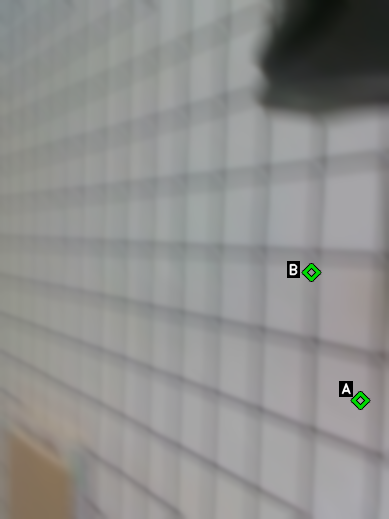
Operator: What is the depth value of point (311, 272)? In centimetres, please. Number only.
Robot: 26.8
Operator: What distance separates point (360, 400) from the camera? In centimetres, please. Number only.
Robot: 24.7
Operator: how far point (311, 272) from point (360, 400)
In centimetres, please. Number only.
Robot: 6.9
